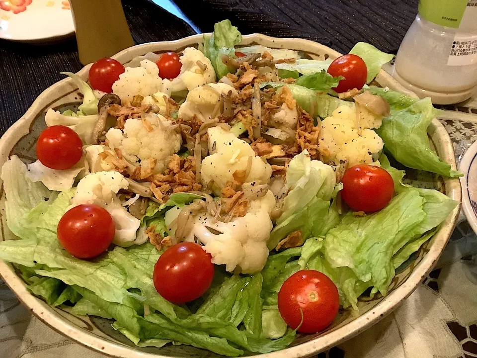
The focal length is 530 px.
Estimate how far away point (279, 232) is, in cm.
26.8
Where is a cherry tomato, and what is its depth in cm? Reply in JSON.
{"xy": [308, 301], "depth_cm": 23.0}
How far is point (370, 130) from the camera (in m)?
0.30
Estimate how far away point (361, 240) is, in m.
0.26
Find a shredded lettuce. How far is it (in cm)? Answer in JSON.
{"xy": [414, 138], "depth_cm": 29.0}
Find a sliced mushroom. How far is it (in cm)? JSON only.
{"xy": [103, 115], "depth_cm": 31.1}
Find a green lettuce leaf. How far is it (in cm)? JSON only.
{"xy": [374, 239], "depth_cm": 25.9}
